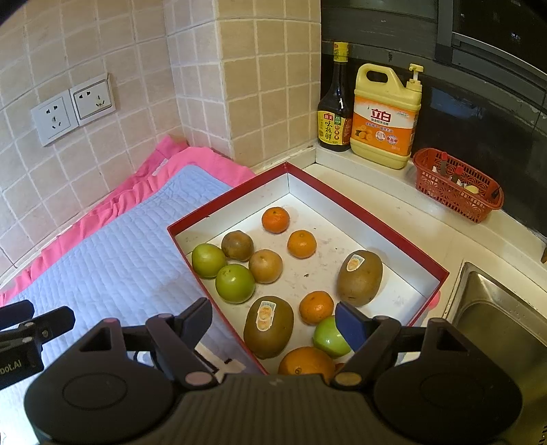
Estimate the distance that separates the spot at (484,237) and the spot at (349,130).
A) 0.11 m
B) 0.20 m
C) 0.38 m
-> C
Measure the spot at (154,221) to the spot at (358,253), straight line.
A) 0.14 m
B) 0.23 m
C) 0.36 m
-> C
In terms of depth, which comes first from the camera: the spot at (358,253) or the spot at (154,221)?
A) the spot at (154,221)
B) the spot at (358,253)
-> B
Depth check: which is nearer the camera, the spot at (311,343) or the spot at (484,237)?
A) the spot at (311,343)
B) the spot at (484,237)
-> A
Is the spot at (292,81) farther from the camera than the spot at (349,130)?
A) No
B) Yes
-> A
